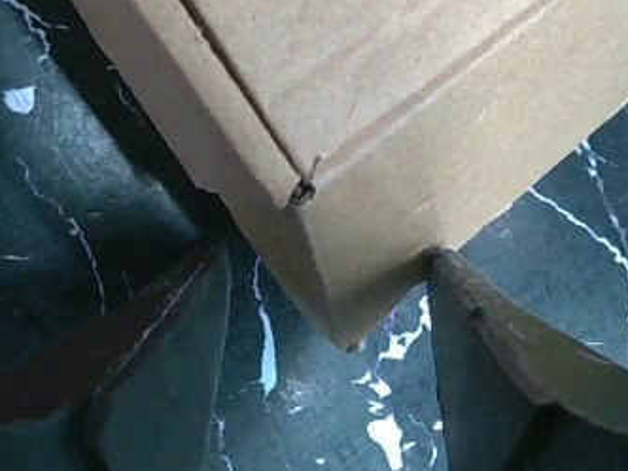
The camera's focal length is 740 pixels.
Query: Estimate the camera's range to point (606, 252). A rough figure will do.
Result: Its depth is about 0.20 m.
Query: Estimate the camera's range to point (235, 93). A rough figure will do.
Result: Its depth is about 0.10 m.
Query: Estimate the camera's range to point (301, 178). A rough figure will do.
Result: Its depth is about 0.11 m.
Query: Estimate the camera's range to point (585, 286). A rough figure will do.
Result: Its depth is about 0.20 m.
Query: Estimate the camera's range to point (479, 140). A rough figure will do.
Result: Its depth is about 0.13 m.
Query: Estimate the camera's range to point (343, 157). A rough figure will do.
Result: Its depth is about 0.11 m.
